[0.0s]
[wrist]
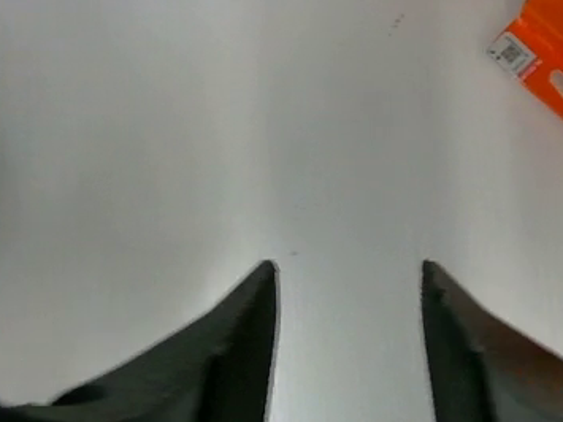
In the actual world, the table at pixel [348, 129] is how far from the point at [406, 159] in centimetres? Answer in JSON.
{"answer_cm": 3.6}

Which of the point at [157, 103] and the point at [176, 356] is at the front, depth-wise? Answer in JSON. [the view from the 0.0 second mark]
{"answer": "point at [176, 356]"}

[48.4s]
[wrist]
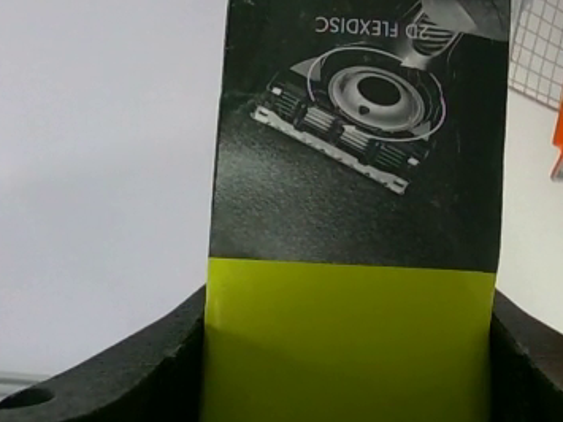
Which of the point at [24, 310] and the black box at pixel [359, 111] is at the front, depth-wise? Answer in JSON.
{"answer": "black box at pixel [359, 111]"}

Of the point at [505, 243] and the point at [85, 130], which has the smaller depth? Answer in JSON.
{"answer": "point at [505, 243]"}

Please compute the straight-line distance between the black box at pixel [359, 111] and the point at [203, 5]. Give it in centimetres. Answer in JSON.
{"answer_cm": 47.2}

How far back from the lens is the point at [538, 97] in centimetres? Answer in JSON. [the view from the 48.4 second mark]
{"answer_cm": 49.6}

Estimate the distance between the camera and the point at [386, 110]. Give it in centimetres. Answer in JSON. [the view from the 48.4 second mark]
{"answer_cm": 10.5}

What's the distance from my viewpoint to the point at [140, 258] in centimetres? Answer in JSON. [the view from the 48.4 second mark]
{"answer_cm": 80.0}

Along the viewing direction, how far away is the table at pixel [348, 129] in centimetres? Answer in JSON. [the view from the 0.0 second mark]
{"answer_cm": 33.0}

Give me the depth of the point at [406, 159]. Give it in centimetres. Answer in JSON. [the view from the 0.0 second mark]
{"answer_cm": 32.2}

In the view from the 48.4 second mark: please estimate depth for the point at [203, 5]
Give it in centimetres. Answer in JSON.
{"answer_cm": 54.2}

